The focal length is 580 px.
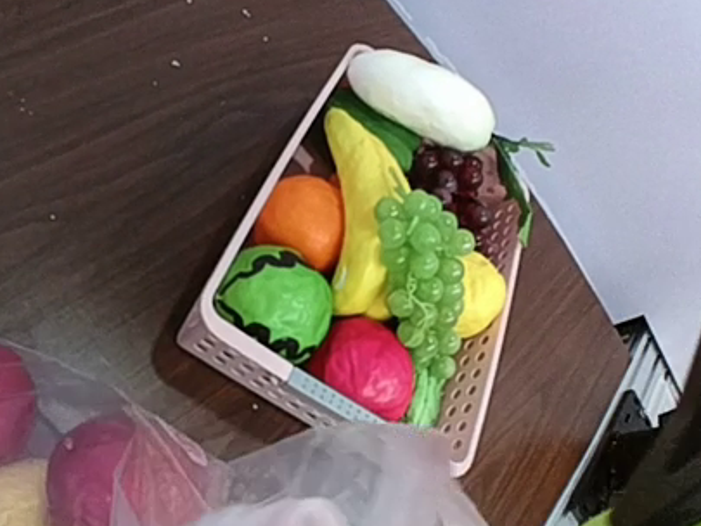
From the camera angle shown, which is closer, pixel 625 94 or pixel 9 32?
pixel 9 32

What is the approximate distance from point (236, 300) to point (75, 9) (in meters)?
0.305

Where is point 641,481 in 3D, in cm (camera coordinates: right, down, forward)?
(6.1, 4.3, 10.4)

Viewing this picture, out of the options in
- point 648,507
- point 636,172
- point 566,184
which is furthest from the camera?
point 566,184

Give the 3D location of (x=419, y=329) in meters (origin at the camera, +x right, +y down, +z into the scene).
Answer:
(0.045, 0.043, 0.378)

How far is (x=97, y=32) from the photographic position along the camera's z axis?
43.1cm

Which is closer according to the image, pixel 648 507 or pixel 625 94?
pixel 648 507

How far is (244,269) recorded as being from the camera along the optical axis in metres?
0.342

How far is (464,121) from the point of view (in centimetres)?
44.9

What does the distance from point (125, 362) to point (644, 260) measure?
2.011 ft

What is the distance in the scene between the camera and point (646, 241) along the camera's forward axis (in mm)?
663

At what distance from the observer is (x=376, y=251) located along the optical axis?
0.372 m

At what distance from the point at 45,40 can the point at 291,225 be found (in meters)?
0.256

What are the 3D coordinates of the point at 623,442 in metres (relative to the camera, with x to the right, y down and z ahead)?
(0.306, 0.190, 0.575)

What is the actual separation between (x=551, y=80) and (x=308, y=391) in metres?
0.511

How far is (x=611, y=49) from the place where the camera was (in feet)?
1.922

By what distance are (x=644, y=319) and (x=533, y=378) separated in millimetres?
275

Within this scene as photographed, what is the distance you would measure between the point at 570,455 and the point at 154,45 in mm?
560

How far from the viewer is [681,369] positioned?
726 mm

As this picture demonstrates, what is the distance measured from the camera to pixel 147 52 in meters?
0.451

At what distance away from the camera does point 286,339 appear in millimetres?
339

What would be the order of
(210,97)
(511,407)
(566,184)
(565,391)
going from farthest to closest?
1. (566,184)
2. (565,391)
3. (511,407)
4. (210,97)
